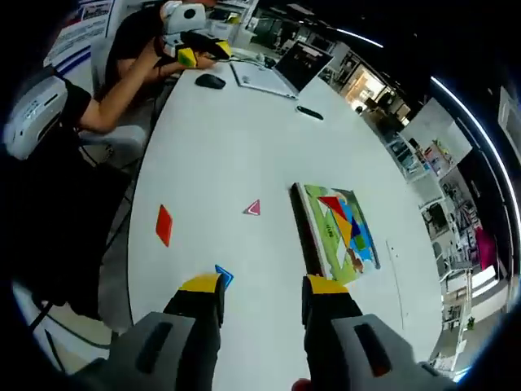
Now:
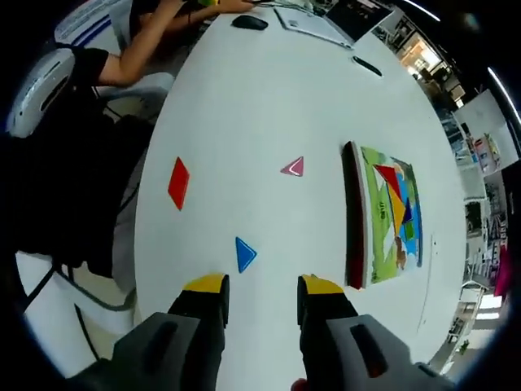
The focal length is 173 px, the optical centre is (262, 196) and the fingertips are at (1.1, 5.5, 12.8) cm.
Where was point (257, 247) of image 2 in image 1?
[233, 272]
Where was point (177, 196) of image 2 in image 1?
[164, 236]
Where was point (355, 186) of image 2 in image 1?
[303, 216]
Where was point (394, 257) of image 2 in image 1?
[350, 264]
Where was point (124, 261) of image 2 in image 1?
[111, 299]
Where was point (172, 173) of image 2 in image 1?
[157, 217]
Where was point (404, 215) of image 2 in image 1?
[352, 231]
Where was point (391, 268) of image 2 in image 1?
[350, 273]
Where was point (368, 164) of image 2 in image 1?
[312, 198]
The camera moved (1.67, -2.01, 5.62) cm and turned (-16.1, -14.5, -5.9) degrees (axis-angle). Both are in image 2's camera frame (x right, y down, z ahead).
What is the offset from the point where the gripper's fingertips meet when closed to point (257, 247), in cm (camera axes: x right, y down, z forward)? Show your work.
In image 1: (233, 272)
Lens distortion: too large to triangulate
Depth by eye ≈ 18.4 cm
Right of the camera ≈ -0.5 cm
Down from the camera ≈ 5.7 cm
Offset = (right, down, depth) − fingertips = (-0.5, 5.7, 18.4) − (1.1, 5.5, 12.8) = (-1.6, 0.2, 5.6) cm
Between the fingers? no
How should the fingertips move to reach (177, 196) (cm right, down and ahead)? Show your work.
In image 1: (164, 236)
Lens distortion: too large to triangulate
Depth by eye ≈ 17.9 cm
Right of the camera ≈ -9.6 cm
Down from the camera ≈ 0.0 cm
Offset = (right, down, depth) − fingertips = (-9.6, 0.0, 17.9) − (1.1, 5.5, 12.8) = (-10.7, -5.5, 5.1) cm
Between the fingers? no
